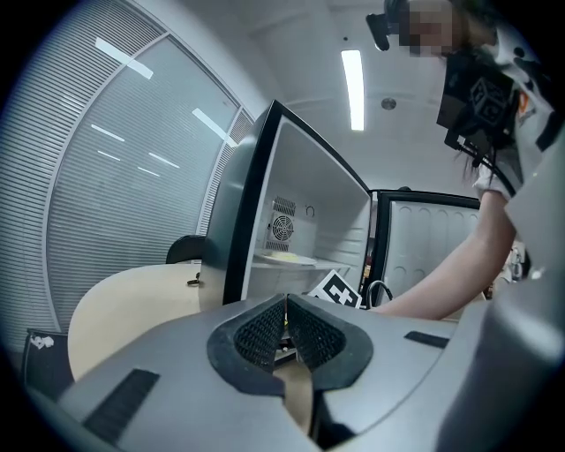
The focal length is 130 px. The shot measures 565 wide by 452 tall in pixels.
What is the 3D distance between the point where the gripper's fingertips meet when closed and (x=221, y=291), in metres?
0.096

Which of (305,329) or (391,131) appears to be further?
(391,131)

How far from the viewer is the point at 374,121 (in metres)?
1.893

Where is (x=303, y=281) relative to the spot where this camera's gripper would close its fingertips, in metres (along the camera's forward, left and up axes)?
(0.380, -0.067, -0.157)

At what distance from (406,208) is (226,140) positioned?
1508mm

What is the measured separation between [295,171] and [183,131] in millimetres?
1112

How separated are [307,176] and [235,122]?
1462 millimetres

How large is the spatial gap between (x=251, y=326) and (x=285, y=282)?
1.326 feet

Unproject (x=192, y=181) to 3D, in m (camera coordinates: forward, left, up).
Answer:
(0.950, 0.752, 0.376)

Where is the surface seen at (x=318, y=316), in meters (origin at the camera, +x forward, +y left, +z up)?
(0.071, -0.021, -0.055)

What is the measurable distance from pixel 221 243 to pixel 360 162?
10.315 feet

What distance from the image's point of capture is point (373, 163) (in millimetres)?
2294

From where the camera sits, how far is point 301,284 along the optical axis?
19.03 inches

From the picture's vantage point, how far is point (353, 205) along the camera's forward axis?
1.393ft

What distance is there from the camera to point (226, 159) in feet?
3.970

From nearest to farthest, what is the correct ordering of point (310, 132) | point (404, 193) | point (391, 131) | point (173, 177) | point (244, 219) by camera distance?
point (244, 219) → point (310, 132) → point (404, 193) → point (173, 177) → point (391, 131)

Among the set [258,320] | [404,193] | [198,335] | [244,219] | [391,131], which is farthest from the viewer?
[391,131]

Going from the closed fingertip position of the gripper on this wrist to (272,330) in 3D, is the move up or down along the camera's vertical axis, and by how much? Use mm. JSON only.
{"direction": "down", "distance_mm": 23}

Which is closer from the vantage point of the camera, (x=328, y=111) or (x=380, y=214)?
(x=380, y=214)

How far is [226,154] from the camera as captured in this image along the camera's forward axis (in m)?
1.199

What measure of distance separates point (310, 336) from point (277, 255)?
18.2cm

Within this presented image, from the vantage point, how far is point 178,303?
1.062 feet

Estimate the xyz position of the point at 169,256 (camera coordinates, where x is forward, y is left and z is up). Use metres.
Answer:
(0.611, 0.644, -0.169)

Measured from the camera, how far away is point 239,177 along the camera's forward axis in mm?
179

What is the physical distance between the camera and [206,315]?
68 mm

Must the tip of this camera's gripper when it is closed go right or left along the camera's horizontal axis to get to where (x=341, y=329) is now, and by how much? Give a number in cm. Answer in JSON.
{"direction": "right", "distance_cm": 2.2}

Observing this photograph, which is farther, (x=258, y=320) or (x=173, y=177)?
(x=173, y=177)
